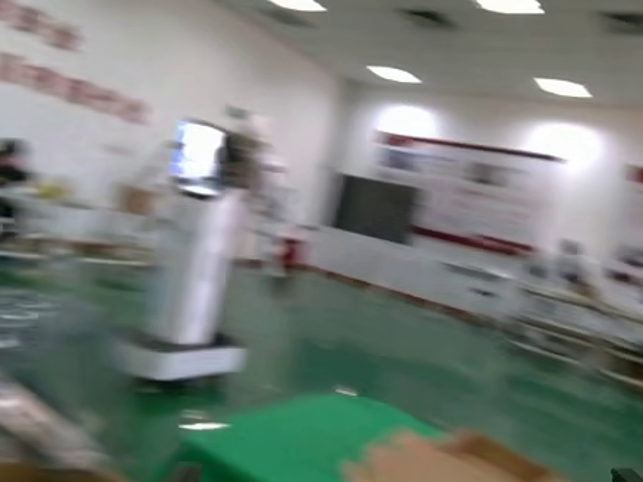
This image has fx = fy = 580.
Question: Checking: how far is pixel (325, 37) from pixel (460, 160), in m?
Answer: 2.77

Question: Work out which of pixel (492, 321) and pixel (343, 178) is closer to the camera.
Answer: pixel (492, 321)

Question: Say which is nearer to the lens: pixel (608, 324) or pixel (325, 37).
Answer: pixel (608, 324)

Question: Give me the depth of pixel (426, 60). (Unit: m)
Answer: 8.41

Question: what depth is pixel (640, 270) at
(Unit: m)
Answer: 7.44

